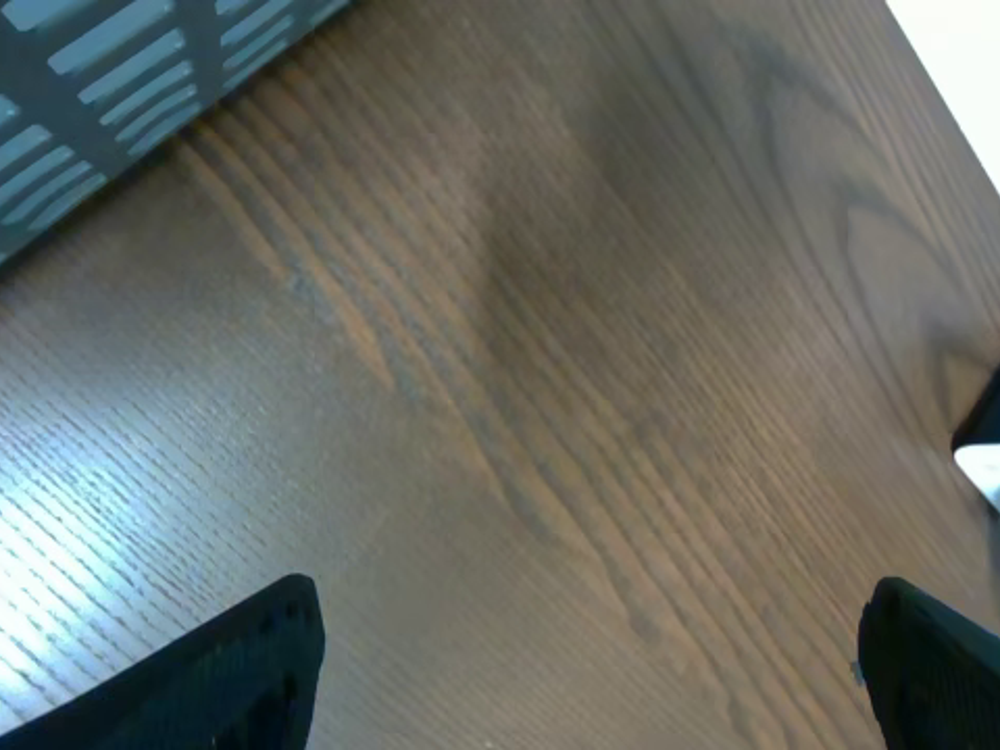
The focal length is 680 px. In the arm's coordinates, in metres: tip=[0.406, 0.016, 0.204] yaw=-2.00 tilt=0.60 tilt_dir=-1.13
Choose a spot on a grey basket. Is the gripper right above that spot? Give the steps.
Grey basket: at (61, 82)
Going straight down, the gripper lands at: (382, 448)
Offset right in the image ≈ -0.080 m
Offset up in the image ≈ 0.091 m
Image right, in the arm's axes = (cos(yaw), sin(yaw)) = (cos(-2.00), sin(-2.00)) = (-0.416, -0.909)
Image up, in the arm's axes = (-sin(yaw), cos(yaw)) = (0.909, -0.416)
Move = offset right × image right + offset up × image up = -0.080 × (-0.416, -0.909) + 0.091 × (0.909, -0.416) = (0.116, 0.035) m
New position = tip + move = (0.406, 0.016) + (0.116, 0.035) = (0.522, 0.051) m
Distance to move = √(0.116² + 0.035²) = 0.121 m
Lined up (within 0.02 m)? 0.121 ≥ 0.02, so no
